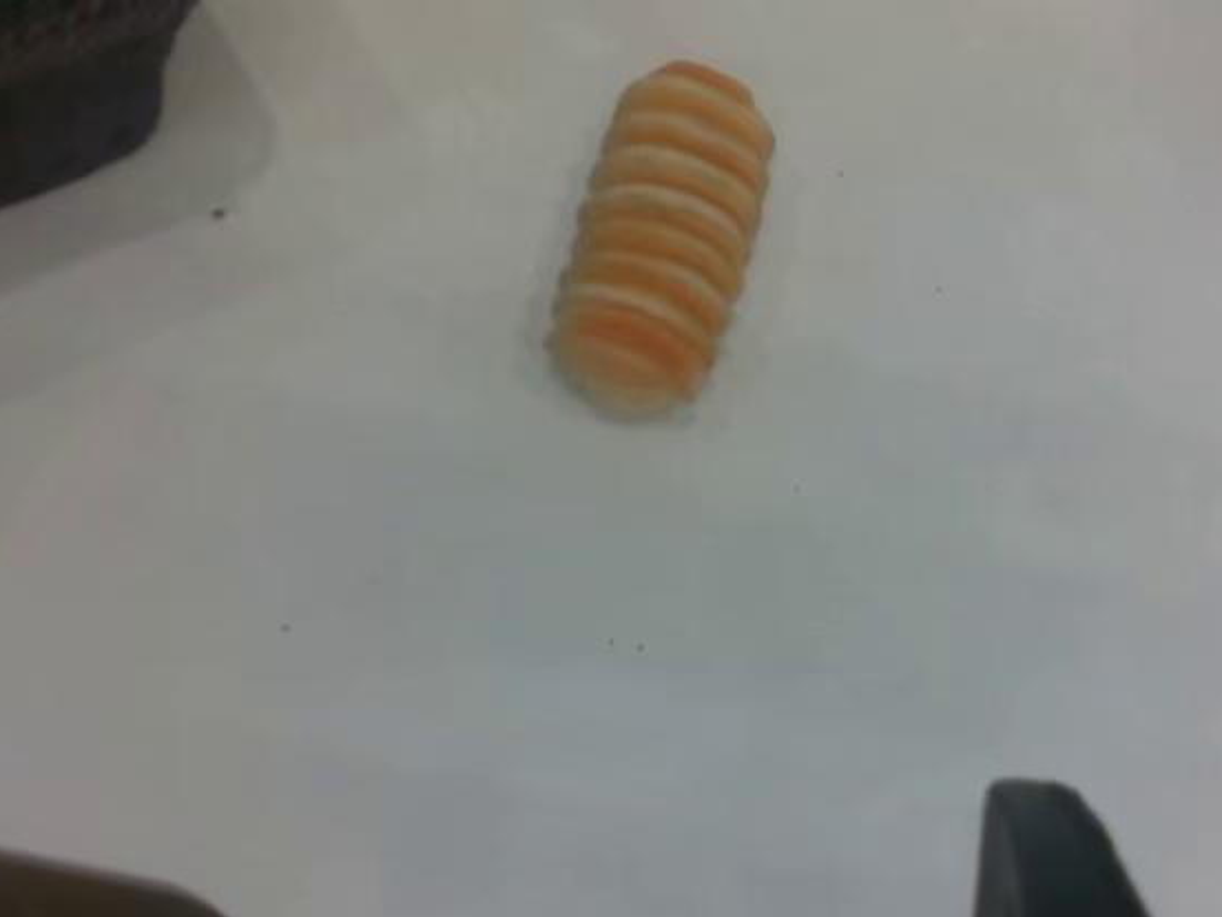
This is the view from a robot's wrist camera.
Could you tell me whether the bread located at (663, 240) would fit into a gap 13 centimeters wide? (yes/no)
Yes
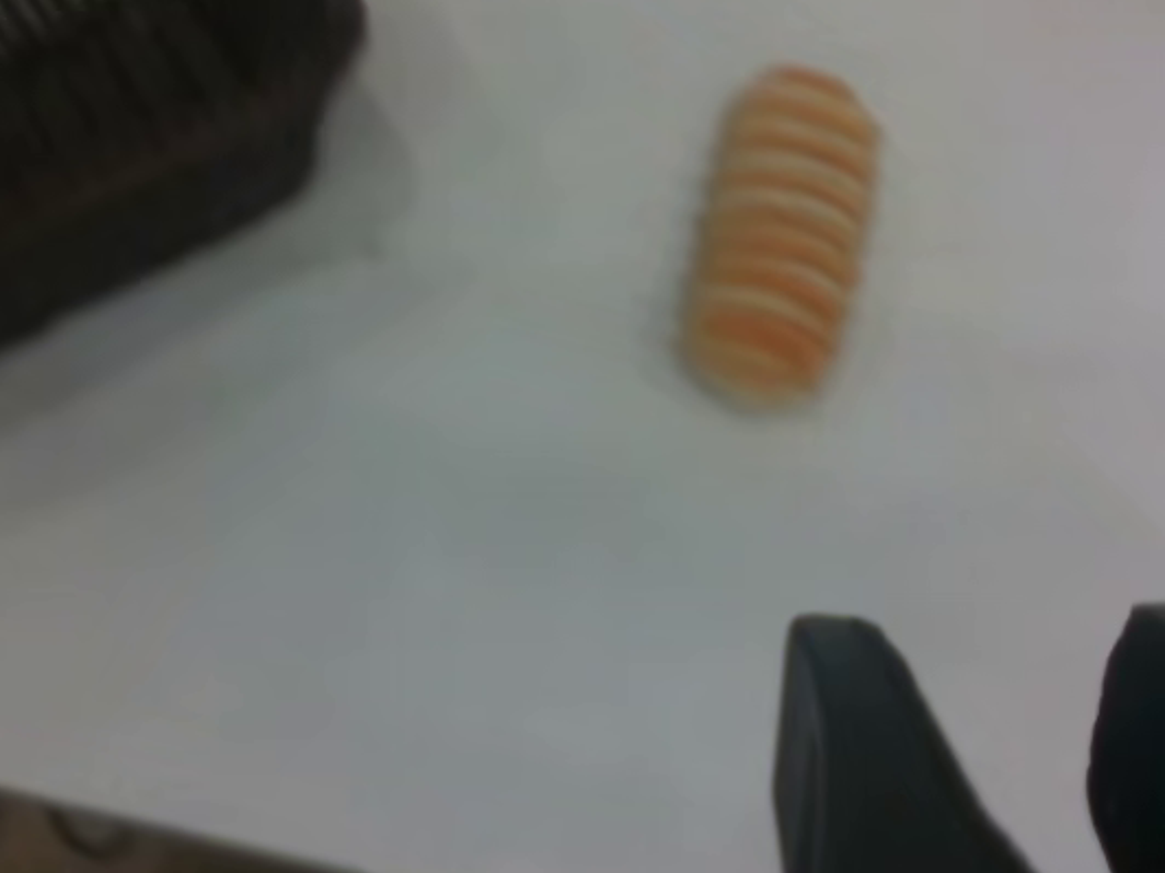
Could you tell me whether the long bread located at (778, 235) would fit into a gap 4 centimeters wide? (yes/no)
No
